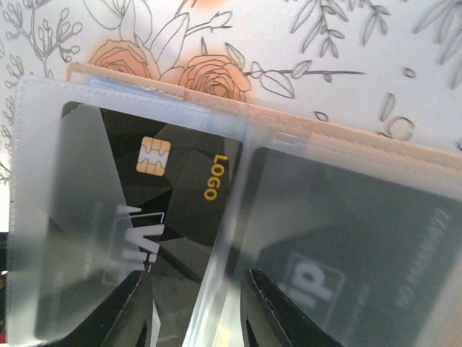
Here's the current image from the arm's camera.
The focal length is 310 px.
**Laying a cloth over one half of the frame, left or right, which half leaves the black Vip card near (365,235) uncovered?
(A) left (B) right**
A

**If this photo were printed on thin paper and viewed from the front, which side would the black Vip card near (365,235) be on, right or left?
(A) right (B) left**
A

